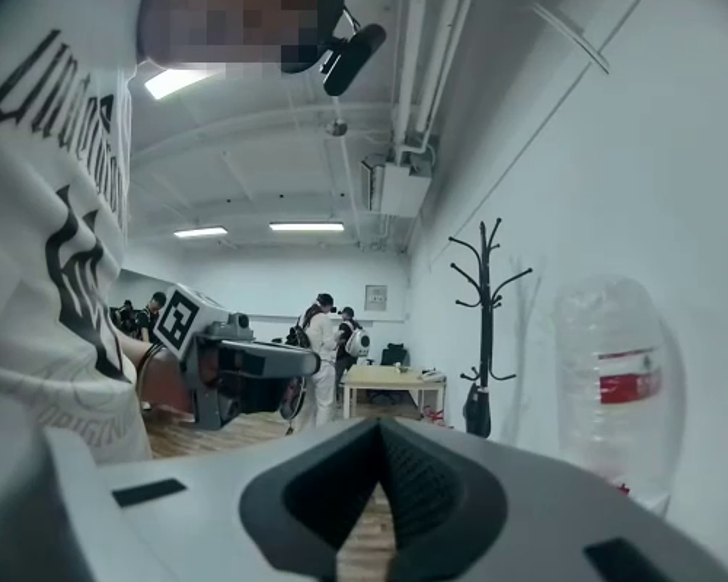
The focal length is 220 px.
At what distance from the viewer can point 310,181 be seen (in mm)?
3202

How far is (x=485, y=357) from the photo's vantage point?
2.821ft

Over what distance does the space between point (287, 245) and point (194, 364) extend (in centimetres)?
516.7

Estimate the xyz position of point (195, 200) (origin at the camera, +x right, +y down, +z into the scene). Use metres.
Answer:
(-3.194, -1.765, 3.519)

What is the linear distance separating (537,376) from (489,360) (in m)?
0.236

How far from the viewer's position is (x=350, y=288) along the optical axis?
4.896m

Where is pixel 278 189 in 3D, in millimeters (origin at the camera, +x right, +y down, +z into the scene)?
(-1419, -1690, 3413)

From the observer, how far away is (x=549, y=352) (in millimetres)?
707

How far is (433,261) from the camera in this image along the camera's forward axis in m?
2.862

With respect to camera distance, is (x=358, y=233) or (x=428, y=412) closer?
(x=428, y=412)

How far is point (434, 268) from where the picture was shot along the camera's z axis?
9.062 ft

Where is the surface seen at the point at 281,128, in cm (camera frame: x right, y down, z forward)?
(-95.7, -187.2, 217.3)

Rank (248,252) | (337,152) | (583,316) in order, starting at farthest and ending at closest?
(248,252)
(337,152)
(583,316)

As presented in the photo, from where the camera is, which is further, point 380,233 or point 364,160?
point 380,233

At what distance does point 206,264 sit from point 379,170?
4.858m

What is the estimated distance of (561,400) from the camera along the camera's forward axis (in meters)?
0.382

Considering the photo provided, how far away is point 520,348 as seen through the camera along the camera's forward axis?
912 millimetres

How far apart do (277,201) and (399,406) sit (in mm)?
4230

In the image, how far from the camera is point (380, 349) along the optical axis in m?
4.730

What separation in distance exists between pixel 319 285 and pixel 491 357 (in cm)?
432.8

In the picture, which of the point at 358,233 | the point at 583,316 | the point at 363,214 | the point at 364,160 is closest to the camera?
the point at 583,316

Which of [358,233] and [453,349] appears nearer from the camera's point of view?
[453,349]

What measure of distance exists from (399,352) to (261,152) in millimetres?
4253
